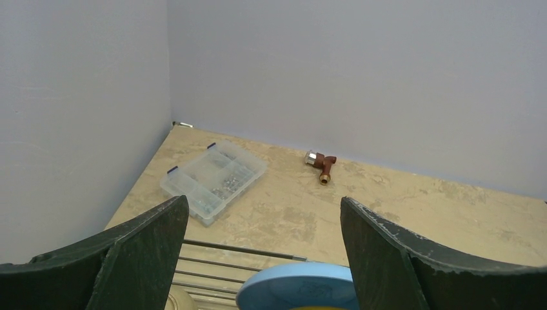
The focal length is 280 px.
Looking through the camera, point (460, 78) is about 64.9 cm away.
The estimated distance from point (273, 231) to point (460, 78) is 55.8 cm.
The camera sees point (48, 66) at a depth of 34.8 cm.
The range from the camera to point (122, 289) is 8.4 cm.
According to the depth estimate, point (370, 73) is 66.2 cm from the camera.
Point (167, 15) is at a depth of 62.4 cm.
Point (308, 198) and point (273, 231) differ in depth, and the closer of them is point (273, 231).
